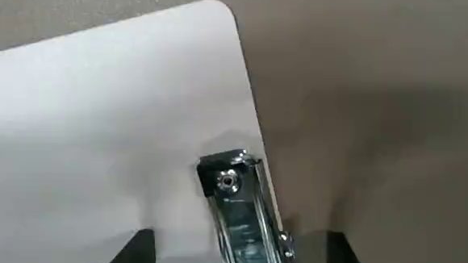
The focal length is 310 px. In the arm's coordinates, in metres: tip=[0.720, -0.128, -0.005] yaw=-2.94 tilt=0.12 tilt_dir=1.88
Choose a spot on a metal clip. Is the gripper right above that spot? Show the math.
Metal clip: at (243, 238)
Going straight down, the gripper lands at: (243, 238)
Error right in the image: about 0.001 m
Error up in the image: about 0.011 m
Image right, in the arm's axes = (cos(yaw), sin(yaw)) = (cos(-2.94), sin(-2.94)) = (-0.980, -0.200)
Image up, in the arm's axes = (-sin(yaw), cos(yaw)) = (0.200, -0.980)
Move = error right * image right + error up * image up = 0.001 * (-0.980, -0.200) + 0.011 * (0.200, -0.980) = (0.001, -0.011) m
New position = tip + move = (0.720, -0.128) + (0.001, -0.011) = (0.721, -0.139) m
Length of the move = sqrt(0.001^2 + (-0.011)^2) = 0.011 m
Lined up (within 0.02 m)? 0.011 < 0.02, so yes
